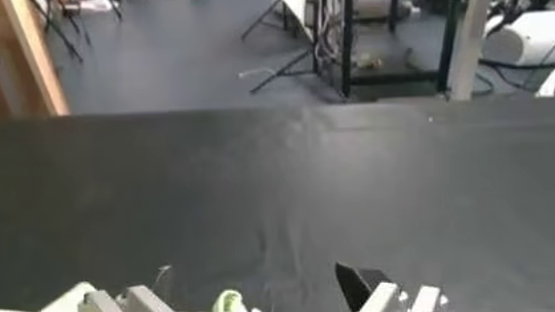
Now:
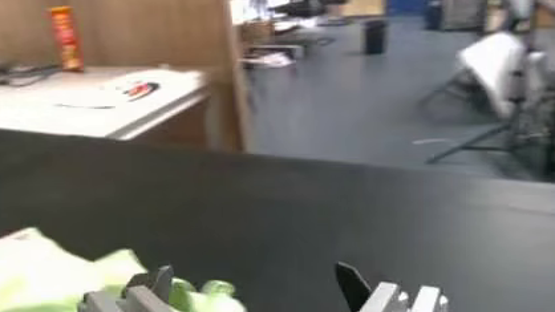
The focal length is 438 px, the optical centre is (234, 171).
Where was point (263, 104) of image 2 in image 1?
[89, 53]
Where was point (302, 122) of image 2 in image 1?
[131, 68]
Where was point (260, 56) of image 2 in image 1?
[82, 1]
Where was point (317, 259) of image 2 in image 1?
[57, 216]
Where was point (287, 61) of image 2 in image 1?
[112, 4]
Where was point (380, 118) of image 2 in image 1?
[207, 55]
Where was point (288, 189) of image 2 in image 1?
[43, 150]
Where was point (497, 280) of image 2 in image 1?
[209, 203]
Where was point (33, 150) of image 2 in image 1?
out of view
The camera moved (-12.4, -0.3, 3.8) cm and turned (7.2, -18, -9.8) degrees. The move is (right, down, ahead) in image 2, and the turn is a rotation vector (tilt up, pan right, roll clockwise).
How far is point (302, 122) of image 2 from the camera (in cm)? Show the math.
Match in image 1: (131, 68)
Lens distortion: small
Without the rotation = (131, 68) rotated by (-7.2, 18, 9.8) degrees = (284, 122)
Shift in x = 284 − 302 = -18 px
Pixels from centre = 284 − 234 = 50 px
Depth = (focal length × move right − pixels from centre × move ahead) / shift = (438 × (-12.4) − 50 × 3.8) / (-18) = (-5431.2 − 190) / (-18) = -5621.2 / (-18) = 312.3 cm
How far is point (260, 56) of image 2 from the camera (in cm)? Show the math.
Match in image 1: (82, 1)
Lens distortion: small
Without the rotation = (82, 1) rotated by (-7.2, 18, 9.8) degrees = (251, 58)
Shift in x = 251 − 260 = -9 px, too small to triangulate
Estimated depth ≈ 505.9 cm
